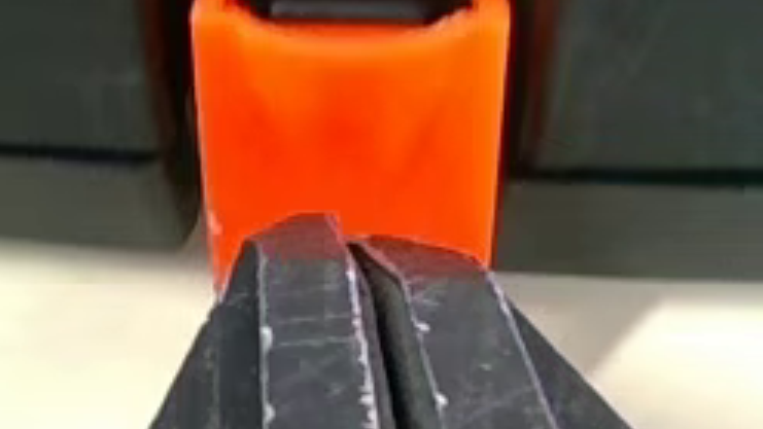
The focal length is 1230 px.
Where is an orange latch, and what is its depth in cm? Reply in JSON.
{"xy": [344, 97], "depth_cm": 10.1}
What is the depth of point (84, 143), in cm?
12.6
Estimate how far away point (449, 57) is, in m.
0.097
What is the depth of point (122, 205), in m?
0.136
